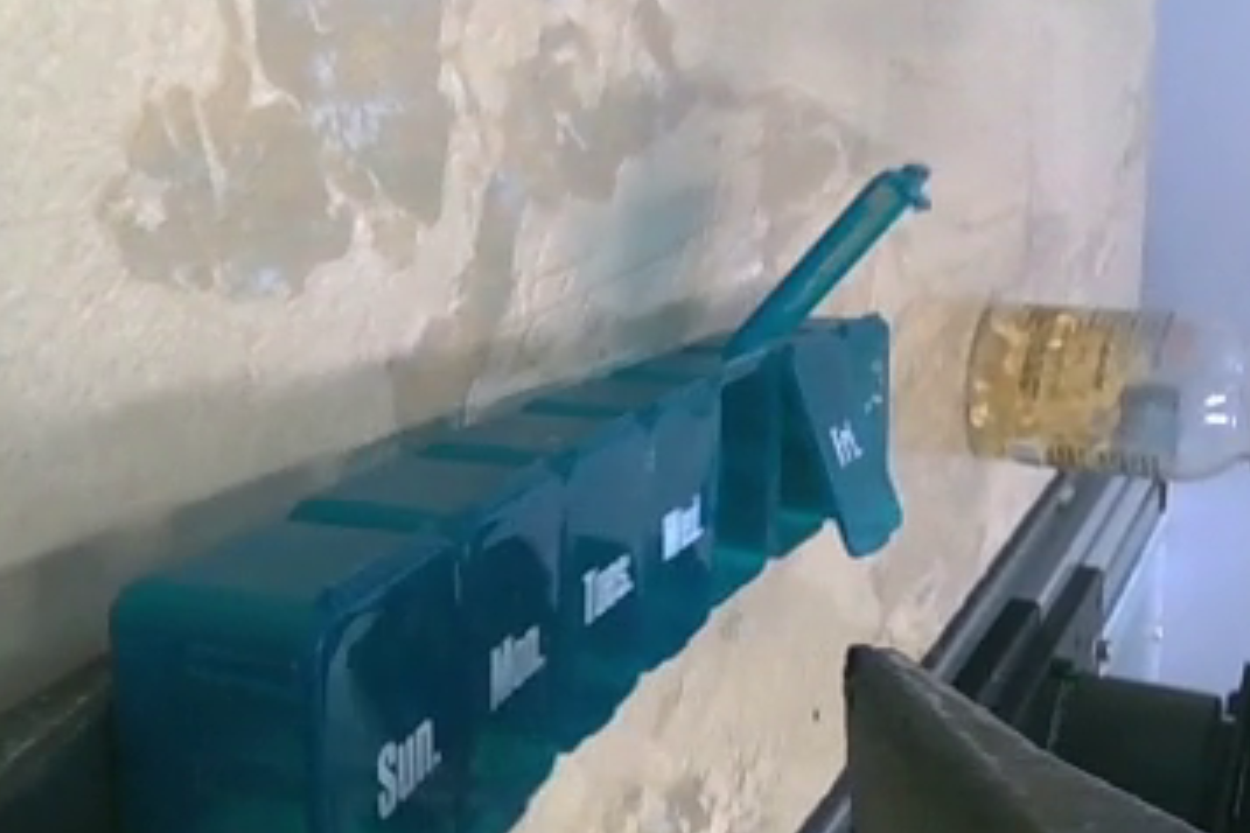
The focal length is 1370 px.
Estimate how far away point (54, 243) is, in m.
0.136
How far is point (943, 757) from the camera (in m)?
0.112
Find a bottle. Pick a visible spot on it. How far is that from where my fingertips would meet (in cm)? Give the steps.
Where the fingertips would meet: pixel (514, 681), depth ≈ 14.8 cm
Bottle: pixel (1153, 393), depth ≈ 39.5 cm
Ahead = object depth - fingertip depth = 39.5 - 14.8 = 24.7 cm
Right of the fingertips ≈ 17.2 cm
Down from the fingertips ≈ -4.2 cm
Total distance = √(ahead² + right² + down²) = √(24.7² + 17.2² + (-4.2)²) = 30.4 cm
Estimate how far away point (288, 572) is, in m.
0.125
